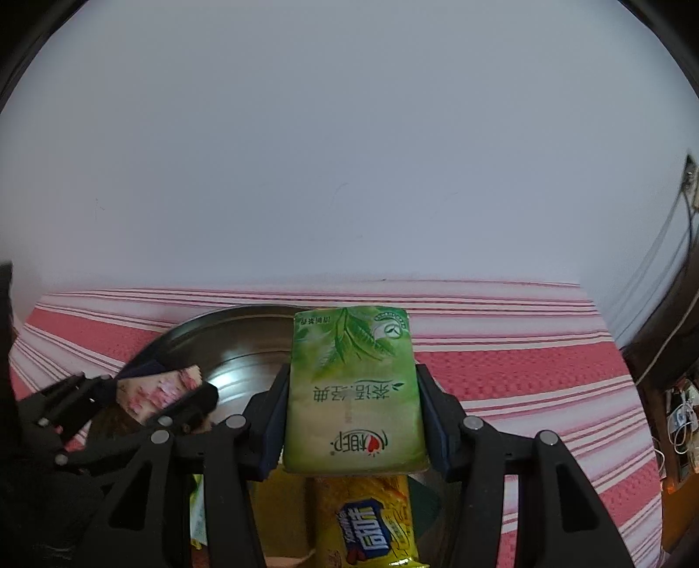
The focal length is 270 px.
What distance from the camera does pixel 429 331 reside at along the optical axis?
0.744 feet

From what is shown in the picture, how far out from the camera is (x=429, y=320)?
0.24 metres

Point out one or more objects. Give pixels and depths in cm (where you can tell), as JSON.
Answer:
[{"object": "blue label", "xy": [371, 524]}, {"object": "green tea-print tissue pack", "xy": [354, 393], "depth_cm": 8.9}]

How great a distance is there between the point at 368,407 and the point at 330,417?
0.01 meters

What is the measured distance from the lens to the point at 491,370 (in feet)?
0.64

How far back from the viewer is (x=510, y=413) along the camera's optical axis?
16.4cm

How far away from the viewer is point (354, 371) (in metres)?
0.09

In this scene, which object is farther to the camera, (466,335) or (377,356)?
(466,335)

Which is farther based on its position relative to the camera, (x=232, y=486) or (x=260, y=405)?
(x=260, y=405)

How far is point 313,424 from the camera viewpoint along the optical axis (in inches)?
3.32

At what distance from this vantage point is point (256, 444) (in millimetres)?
67

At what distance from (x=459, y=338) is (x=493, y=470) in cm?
18.0

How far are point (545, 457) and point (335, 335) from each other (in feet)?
0.29

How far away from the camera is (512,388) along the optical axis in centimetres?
18.0

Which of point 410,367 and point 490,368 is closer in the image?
point 410,367

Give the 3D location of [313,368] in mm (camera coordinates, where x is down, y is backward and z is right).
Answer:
(27, -97, -13)

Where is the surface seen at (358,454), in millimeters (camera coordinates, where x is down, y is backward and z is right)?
(54, -80, 3)

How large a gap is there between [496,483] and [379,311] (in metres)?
0.08
